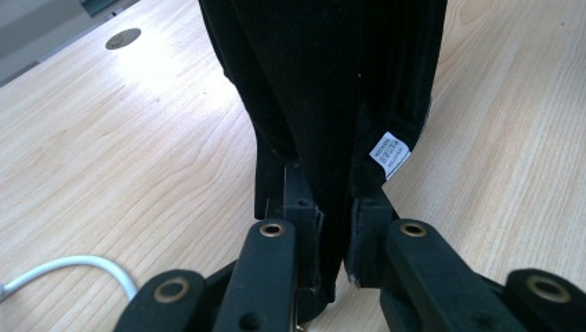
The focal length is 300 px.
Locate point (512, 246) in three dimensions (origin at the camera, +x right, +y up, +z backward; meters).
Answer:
(0.106, -0.039, -0.144)

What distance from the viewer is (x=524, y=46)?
0.742ft

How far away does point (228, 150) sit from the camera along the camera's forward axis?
226mm

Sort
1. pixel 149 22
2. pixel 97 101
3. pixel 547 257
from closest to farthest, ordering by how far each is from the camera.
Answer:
pixel 547 257 < pixel 97 101 < pixel 149 22

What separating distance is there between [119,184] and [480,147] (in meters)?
0.253

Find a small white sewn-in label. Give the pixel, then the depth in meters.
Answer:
(389, 154), 0.167 meters

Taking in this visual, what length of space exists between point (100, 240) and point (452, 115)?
25.2cm

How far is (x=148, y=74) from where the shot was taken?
12.71 inches

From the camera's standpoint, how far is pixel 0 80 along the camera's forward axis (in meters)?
1.099

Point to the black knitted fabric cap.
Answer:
(332, 83)

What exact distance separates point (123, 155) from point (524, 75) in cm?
31.1

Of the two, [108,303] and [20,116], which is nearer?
[108,303]

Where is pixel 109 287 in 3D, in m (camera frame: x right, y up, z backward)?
(-0.109, -0.072, -0.178)

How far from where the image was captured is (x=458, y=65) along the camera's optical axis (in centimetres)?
22.9

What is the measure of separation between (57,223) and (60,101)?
17.7 cm

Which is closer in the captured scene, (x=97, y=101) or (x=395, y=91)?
(x=395, y=91)

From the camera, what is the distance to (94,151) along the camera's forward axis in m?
0.261

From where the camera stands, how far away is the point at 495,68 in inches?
8.60

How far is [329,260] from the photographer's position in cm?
8.8
